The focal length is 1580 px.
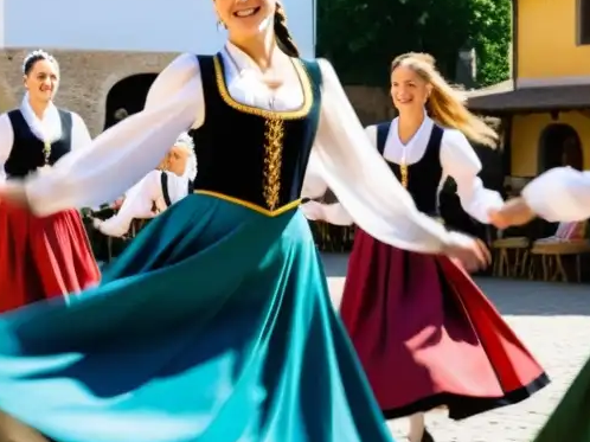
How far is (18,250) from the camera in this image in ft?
26.6

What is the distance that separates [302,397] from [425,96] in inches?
135

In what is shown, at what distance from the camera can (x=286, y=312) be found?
14.3ft

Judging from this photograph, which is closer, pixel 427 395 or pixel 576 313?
pixel 427 395

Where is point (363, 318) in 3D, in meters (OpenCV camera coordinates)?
(0.30, 0.43, 7.07)

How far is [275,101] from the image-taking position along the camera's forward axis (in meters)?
4.50

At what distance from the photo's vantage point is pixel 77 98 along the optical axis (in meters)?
26.6

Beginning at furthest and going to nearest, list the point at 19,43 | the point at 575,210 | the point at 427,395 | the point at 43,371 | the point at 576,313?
the point at 19,43
the point at 576,313
the point at 427,395
the point at 575,210
the point at 43,371

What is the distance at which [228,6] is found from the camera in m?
4.50

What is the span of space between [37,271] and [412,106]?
2151mm

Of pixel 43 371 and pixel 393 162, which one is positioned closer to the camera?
pixel 43 371

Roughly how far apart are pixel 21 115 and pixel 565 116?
19290mm

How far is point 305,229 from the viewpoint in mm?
4559

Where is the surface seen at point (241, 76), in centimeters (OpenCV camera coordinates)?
(-15, -41, 448)

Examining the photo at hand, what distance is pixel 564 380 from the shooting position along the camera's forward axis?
1038 cm

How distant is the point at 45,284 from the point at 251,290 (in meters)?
3.90

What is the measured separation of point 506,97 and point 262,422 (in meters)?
23.1

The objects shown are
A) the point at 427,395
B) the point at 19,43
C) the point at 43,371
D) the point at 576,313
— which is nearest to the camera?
the point at 43,371

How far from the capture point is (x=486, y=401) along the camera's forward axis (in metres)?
6.69

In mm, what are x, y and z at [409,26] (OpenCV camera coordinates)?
(2839, -4821, 39289)

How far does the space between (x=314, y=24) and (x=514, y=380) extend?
20.9 m

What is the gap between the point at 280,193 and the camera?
446 cm

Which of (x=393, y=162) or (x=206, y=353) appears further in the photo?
(x=393, y=162)
